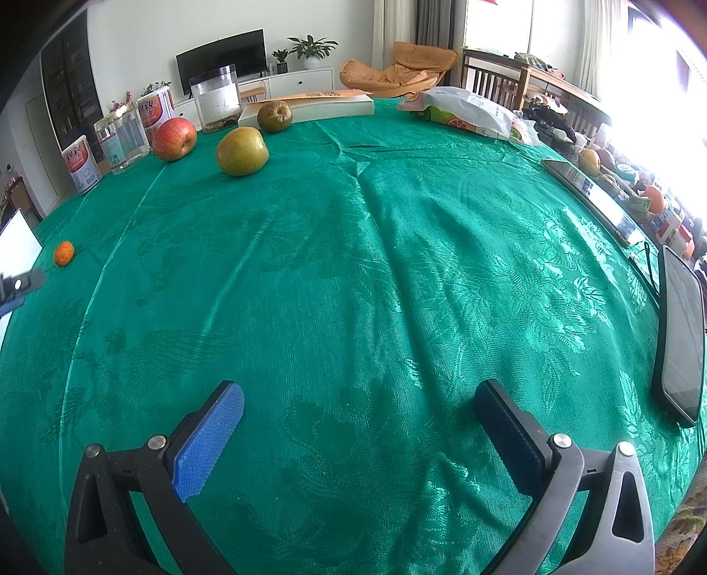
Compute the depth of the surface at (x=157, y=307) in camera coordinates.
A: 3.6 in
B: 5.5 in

B

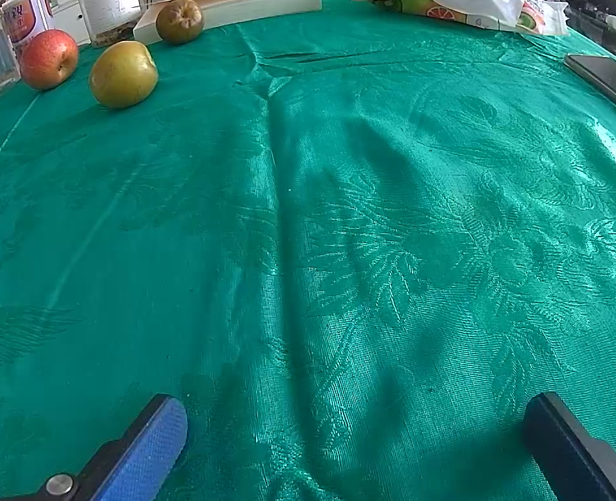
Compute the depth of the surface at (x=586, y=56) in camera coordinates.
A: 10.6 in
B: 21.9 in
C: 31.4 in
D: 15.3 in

A

